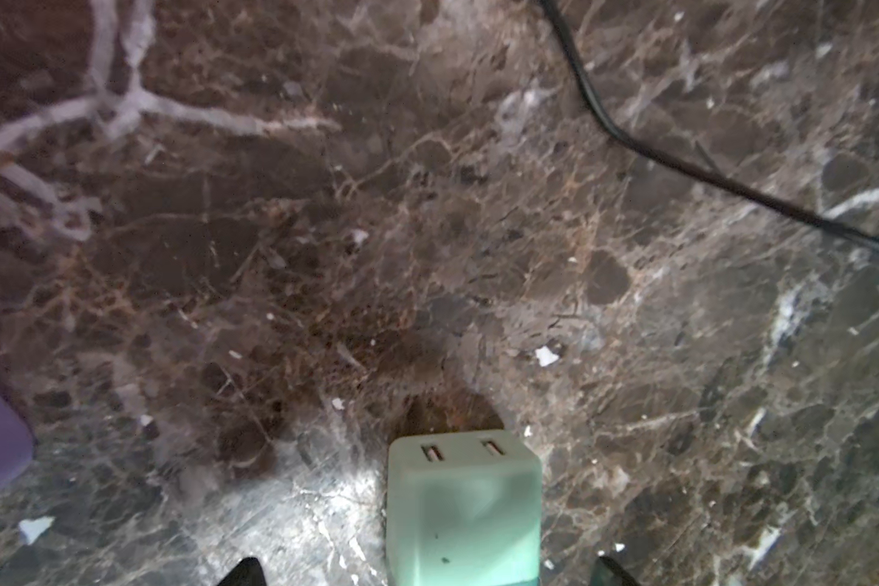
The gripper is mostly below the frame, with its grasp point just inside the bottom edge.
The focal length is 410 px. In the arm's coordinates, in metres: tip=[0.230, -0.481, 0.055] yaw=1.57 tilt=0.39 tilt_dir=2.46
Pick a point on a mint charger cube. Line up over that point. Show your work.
Mint charger cube: pixel (463, 523)
Spot straight below the gripper: (413, 548)
Error right in the image: about 0.013 m
Error up in the image: about 0.005 m
Image right, in the arm's axes = (cos(yaw), sin(yaw)) = (cos(1.57), sin(1.57)) = (0.001, 1.000)
Image up, in the arm's axes = (-sin(yaw), cos(yaw)) = (-1.000, 0.001)
Move = error right * image right + error up * image up = 0.013 * (0.001, 1.000) + 0.005 * (-1.000, 0.001) = (-0.005, 0.013) m
Goal = tip + move = (0.230, -0.481) + (-0.005, 0.013) = (0.225, -0.468) m
Length of the move = sqrt((-0.005)^2 + 0.013^2) = 0.014 m
Lined up before the move (within 0.02 m)? 0.014 < 0.02, so yes
